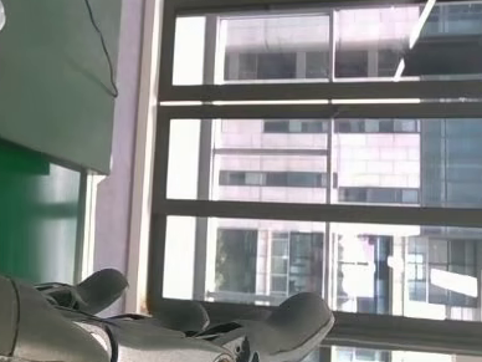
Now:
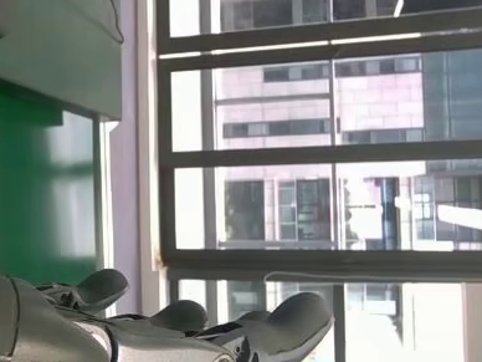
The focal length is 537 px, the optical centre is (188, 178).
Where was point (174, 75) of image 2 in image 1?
[174, 122]
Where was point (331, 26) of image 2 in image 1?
[331, 85]
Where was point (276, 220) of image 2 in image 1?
[267, 271]
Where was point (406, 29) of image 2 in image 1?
[406, 93]
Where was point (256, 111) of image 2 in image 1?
[254, 161]
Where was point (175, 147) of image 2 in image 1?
[169, 194]
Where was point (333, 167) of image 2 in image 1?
[327, 224]
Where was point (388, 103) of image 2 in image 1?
[385, 162]
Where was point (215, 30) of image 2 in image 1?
[218, 80]
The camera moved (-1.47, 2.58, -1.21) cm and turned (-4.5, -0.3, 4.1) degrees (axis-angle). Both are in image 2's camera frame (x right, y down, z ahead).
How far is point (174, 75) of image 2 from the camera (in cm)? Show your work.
Match in image 1: (174, 122)
Lens distortion: small
With the camera's turn undone = (174, 122) rotated by (4.5, 0.3, -4.1) degrees = (171, 80)
Disparity in y = 80 - 75 = 5 px, too small to triangulate
Depth by eye ≈ 297.4 cm
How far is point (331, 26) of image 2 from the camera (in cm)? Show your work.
Match in image 1: (331, 85)
Lens distortion: small
With the camera's turn undone = (331, 85) rotated by (4.5, 0.3, -4.1) degrees = (328, 30)
Disparity in y = 30 - 26 = 4 px, too small to triangulate
Depth by eye ≈ 271.7 cm
